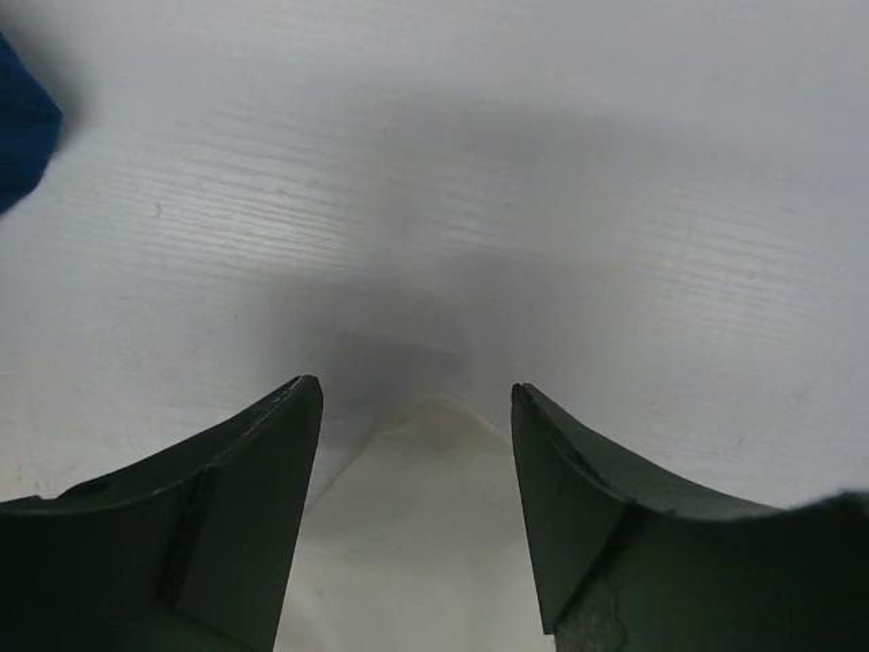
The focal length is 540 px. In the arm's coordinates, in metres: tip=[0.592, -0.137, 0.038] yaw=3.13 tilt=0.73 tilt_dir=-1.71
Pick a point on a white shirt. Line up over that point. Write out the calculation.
White shirt: pixel (421, 544)
Spot straight below the gripper: (410, 378)
Error right in the image ≈ 0.004 m
Error up in the image ≈ -0.058 m
Image right, in the arm's axes = (cos(yaw), sin(yaw)) = (cos(3.13), sin(3.13)) = (-1.000, 0.012)
Image up, in the arm's axes = (-sin(yaw), cos(yaw)) = (-0.012, -1.000)
Move = error right * image right + error up * image up = 0.004 * (-1.000, 0.012) + (-0.058) * (-0.012, -1.000) = (-0.003, 0.058) m
New position = tip + move = (0.592, -0.137) + (-0.003, 0.058) = (0.589, -0.079) m
Length of the move = sqrt((-0.003)^2 + 0.058^2) = 0.058 m
Lined up already (within 0.02 m)? 0.058 >= 0.02, so no
